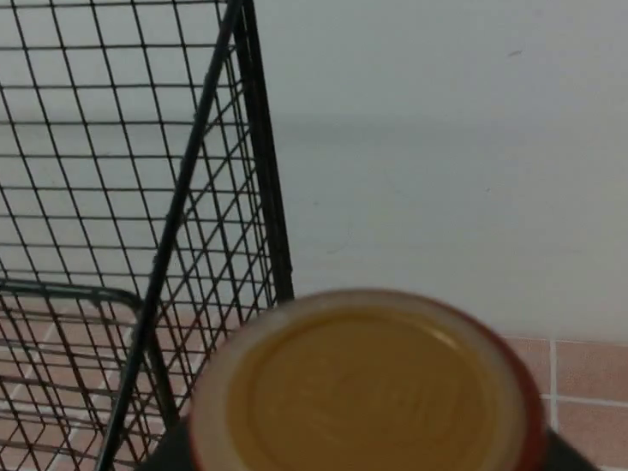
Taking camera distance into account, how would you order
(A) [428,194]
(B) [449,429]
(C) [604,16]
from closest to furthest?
(B) [449,429] → (C) [604,16] → (A) [428,194]

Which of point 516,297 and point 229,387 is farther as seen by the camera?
point 516,297

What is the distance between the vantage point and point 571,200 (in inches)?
15.16

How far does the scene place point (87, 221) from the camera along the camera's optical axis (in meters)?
0.458

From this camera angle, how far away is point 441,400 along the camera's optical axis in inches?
2.88

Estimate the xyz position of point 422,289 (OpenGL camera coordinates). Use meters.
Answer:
(0.062, -0.031, -0.441)

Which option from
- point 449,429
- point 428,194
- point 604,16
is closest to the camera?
point 449,429

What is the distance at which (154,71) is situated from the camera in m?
0.387

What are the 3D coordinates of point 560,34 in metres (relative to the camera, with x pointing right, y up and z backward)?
(0.107, 0.087, -0.334)

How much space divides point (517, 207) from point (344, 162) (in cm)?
9.1

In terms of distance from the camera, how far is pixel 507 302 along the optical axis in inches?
17.18

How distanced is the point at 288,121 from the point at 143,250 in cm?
13.2

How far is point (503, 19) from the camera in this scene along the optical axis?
0.336 meters

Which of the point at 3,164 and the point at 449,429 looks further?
the point at 3,164

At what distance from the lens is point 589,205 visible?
1.261 ft

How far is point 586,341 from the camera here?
44.3 cm

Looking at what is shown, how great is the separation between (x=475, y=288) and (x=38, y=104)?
0.257m

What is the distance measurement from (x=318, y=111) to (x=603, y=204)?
5.84 inches

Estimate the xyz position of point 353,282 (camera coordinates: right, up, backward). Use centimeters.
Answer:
(2.3, -2.7, -44.7)

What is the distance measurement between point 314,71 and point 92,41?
0.362 feet

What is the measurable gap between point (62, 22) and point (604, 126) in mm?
262

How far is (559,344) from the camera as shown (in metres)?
0.445

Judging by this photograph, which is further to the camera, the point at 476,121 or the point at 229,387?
the point at 476,121
